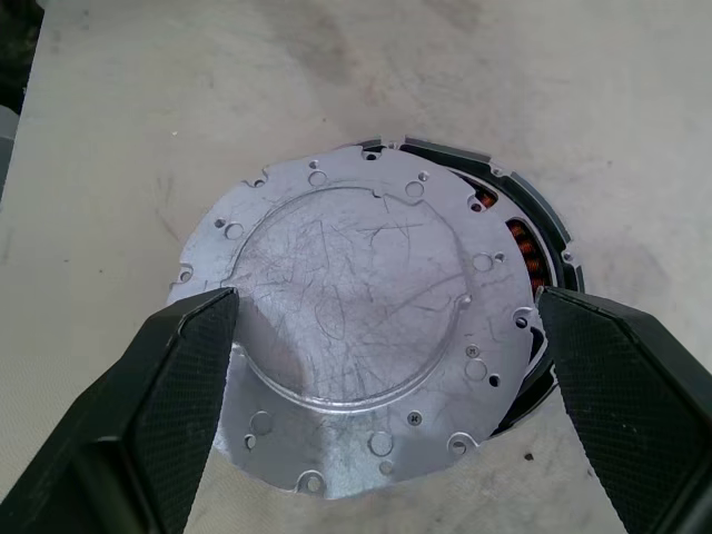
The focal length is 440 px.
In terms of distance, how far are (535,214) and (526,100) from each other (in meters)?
0.078

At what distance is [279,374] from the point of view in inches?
3.78

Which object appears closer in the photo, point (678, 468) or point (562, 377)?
point (678, 468)

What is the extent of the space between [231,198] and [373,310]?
4.9 centimetres

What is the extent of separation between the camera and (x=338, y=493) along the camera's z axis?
0.281ft

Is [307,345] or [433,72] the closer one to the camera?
[307,345]

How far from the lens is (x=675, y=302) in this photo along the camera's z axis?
0.497 ft

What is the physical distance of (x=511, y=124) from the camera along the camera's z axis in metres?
0.187

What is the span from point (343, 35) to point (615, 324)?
19.0 centimetres

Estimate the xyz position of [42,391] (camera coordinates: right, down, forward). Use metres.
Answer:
(-0.102, 0.041, 0.146)

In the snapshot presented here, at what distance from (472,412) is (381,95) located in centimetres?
15.0

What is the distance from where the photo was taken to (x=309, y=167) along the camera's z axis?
0.118 metres

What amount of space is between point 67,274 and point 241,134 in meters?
0.087

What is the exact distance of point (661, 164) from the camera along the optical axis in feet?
0.579

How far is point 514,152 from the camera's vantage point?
18.1cm

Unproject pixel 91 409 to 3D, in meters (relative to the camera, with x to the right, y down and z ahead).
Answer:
(-0.034, 0.019, 0.058)

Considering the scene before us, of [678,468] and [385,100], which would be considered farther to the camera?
[385,100]

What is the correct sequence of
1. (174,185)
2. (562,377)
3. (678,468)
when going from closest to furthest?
(678,468)
(562,377)
(174,185)

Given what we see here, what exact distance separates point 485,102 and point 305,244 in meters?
0.127

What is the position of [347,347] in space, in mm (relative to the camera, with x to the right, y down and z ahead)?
(-1, 18, 97)

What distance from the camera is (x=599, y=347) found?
7.7 centimetres

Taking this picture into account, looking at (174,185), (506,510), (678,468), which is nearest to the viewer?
(678,468)

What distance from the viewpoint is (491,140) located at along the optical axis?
184 mm
